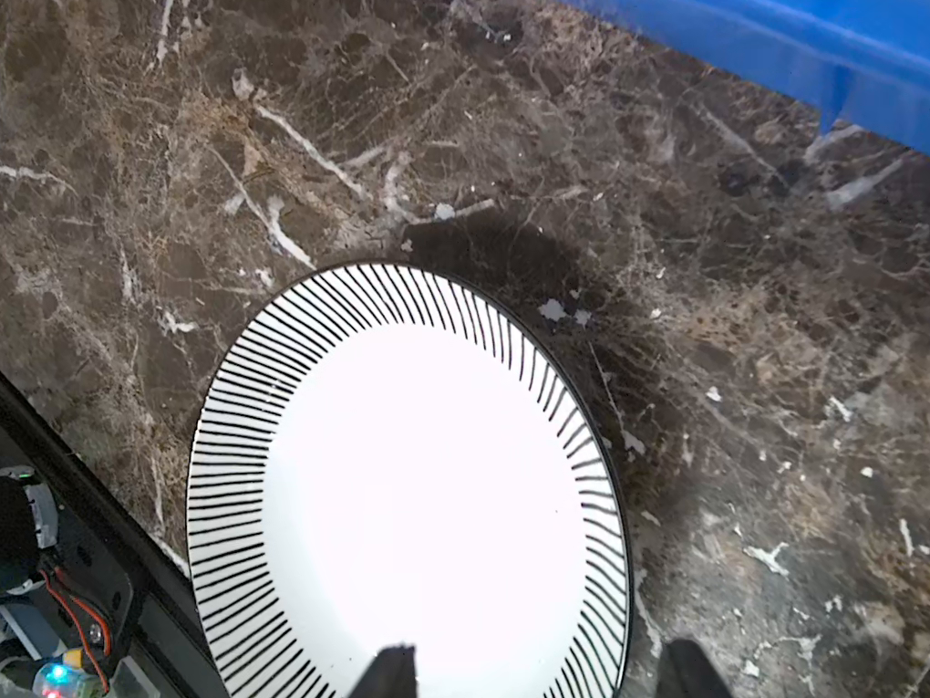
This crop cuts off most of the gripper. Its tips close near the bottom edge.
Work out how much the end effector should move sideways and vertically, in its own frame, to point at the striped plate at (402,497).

Left: 5.4 cm, down: 8.6 cm.

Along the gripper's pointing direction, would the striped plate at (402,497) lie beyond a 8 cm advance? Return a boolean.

True

